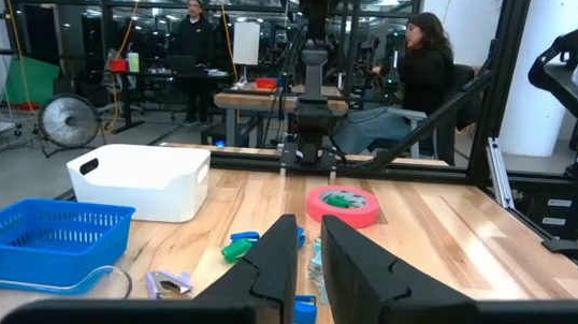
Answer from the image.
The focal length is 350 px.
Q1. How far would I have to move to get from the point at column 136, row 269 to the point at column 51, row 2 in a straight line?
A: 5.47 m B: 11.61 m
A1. A

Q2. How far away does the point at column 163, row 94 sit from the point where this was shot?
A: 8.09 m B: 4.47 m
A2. B

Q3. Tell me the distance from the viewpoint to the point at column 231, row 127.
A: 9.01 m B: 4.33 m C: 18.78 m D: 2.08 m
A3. D

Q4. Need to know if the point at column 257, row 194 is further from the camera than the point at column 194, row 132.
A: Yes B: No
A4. B

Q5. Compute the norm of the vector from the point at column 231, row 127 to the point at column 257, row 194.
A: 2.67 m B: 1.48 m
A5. B

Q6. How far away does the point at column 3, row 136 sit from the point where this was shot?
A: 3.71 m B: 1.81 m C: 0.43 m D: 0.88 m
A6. A

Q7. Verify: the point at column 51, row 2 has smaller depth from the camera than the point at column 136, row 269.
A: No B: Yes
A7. A

